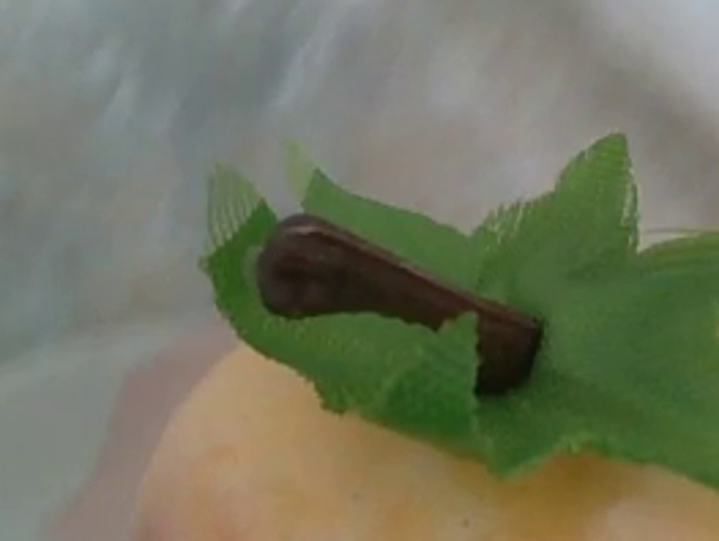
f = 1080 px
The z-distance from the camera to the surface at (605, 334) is 7 cm.
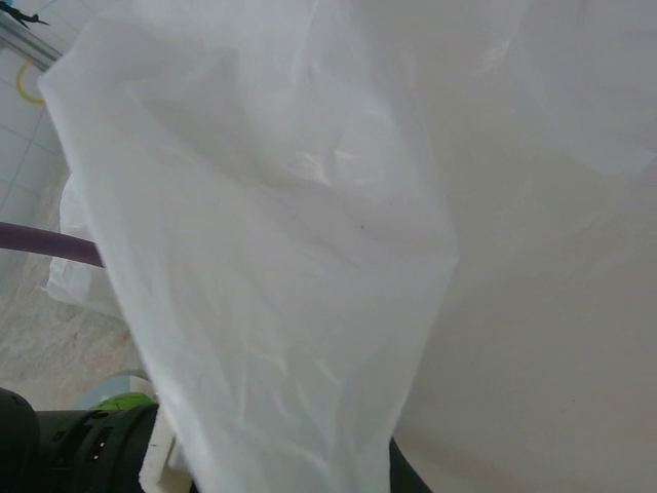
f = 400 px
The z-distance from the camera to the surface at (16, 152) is 71 cm.
